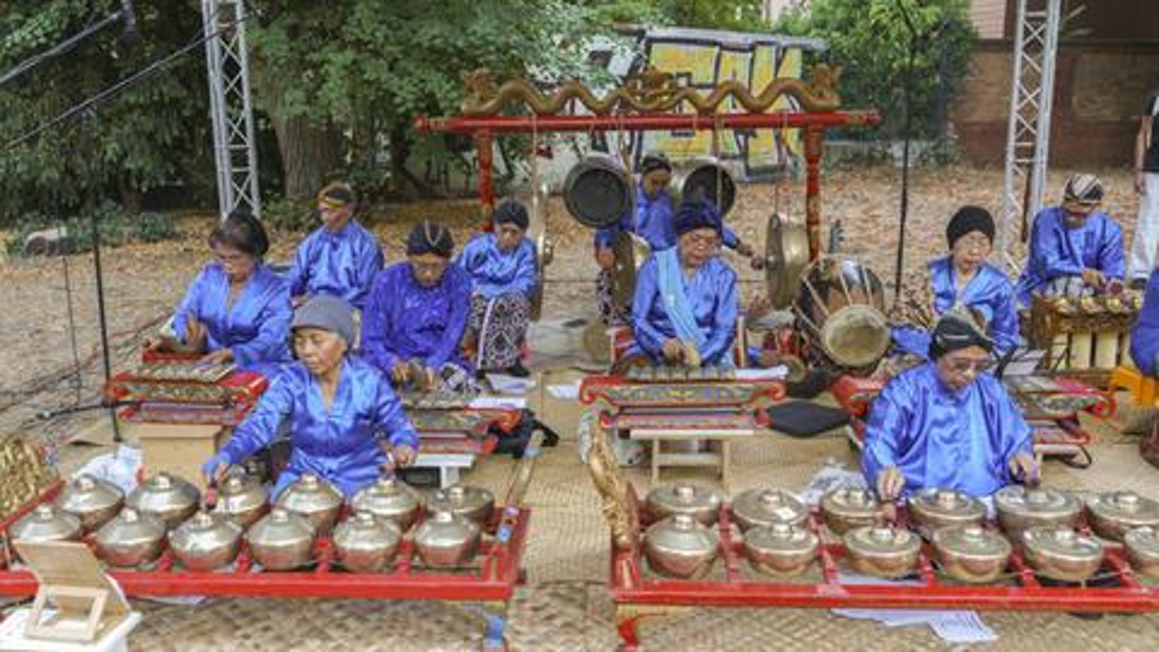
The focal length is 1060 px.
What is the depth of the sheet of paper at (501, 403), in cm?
472.7
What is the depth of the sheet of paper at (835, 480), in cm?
476.6
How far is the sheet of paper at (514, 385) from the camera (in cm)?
624.2
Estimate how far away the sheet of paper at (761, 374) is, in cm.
464.5
